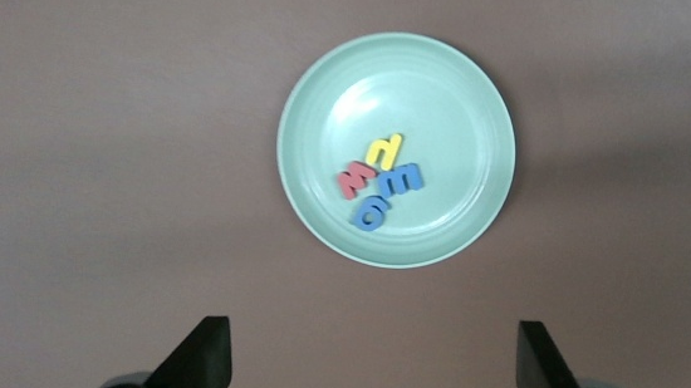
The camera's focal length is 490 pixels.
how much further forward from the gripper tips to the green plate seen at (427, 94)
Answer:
26.6 centimetres
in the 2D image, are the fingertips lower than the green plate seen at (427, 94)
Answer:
yes
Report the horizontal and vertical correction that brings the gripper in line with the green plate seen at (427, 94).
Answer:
right 2.9 centimetres and up 9.7 centimetres
